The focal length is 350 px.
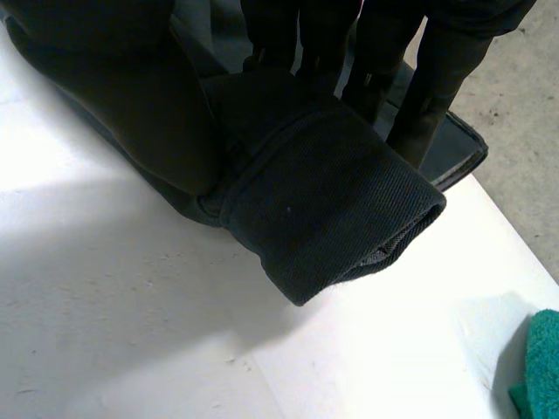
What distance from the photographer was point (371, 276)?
0.712 feet

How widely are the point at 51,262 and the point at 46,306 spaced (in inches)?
0.58

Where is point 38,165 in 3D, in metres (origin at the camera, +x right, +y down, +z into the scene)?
(-0.089, -0.015, 0.127)

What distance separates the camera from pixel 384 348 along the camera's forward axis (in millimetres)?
188

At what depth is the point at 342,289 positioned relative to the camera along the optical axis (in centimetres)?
19.4

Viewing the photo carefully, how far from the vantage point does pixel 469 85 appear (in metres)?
0.543

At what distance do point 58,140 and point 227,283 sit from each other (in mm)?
90

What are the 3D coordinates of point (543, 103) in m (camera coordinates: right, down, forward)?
(0.383, -0.148, 0.488)

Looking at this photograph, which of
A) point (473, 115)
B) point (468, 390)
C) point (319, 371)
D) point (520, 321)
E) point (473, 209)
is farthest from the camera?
point (473, 115)

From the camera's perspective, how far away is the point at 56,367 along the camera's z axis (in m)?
0.099

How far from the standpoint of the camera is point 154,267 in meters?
0.133

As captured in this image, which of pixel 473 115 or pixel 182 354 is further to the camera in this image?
pixel 473 115

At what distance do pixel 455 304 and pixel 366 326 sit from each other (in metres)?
0.117

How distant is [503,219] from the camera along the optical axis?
525 mm

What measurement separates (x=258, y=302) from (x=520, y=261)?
440 millimetres

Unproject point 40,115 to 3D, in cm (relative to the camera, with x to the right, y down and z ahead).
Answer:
(-9.6, -3.7, 13.9)

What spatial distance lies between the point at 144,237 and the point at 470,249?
330 millimetres

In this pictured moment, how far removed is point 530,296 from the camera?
39.1 centimetres

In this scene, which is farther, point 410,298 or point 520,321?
point 520,321

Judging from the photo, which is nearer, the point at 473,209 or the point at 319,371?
the point at 319,371

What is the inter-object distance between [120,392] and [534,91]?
2.019 feet

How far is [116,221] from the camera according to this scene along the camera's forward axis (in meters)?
0.134

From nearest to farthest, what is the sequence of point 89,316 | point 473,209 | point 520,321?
point 89,316, point 520,321, point 473,209
